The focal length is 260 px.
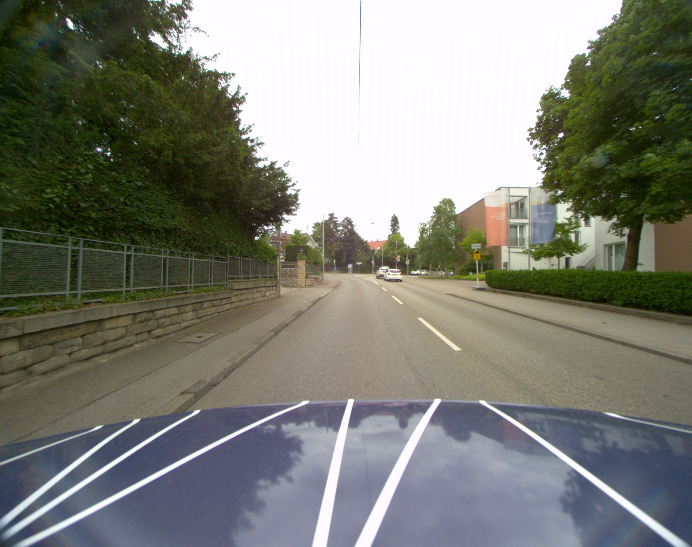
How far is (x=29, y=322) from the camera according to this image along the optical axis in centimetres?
329

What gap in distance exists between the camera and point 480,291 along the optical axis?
16.6 m

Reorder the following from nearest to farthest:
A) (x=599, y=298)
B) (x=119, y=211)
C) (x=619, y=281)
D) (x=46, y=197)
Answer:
(x=46, y=197) → (x=119, y=211) → (x=619, y=281) → (x=599, y=298)

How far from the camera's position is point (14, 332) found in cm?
314

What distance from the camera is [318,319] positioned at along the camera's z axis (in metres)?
8.54

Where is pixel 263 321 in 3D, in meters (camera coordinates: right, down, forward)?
(-2.48, 1.44, 7.78)

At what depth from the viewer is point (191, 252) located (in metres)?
6.59

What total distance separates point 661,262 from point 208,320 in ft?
79.7

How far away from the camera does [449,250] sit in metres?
37.2

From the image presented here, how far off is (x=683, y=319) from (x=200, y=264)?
1338 cm

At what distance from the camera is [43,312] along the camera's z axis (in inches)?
141

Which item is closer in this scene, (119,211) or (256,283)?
(119,211)

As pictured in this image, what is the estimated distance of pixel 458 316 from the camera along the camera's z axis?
27.7ft

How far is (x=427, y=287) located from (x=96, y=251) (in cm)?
2038

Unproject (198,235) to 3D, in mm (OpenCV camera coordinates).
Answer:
(-3796, -978, 6677)

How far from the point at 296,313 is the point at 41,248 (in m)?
6.35

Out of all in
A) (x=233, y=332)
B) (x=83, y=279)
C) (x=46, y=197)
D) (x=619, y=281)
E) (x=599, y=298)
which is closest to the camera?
(x=46, y=197)

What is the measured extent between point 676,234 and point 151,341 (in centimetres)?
2611

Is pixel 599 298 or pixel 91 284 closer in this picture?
pixel 91 284

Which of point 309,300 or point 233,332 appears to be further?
point 309,300

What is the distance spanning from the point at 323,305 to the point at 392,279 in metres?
18.0

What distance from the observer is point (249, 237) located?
9.70 m

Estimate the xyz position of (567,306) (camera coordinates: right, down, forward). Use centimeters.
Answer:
(880, 130, 999)
